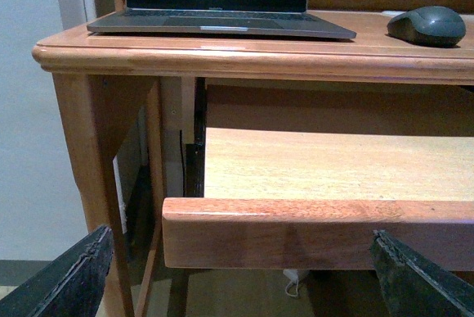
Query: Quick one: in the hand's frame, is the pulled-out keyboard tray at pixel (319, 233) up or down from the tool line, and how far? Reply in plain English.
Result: The up/down offset of the pulled-out keyboard tray at pixel (319, 233) from the tool axis, in the tool frame, is 6.7 cm down.
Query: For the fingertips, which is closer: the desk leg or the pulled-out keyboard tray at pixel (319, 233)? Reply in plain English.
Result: Relative to the fingertips, the closer of the desk leg and the pulled-out keyboard tray is the pulled-out keyboard tray.
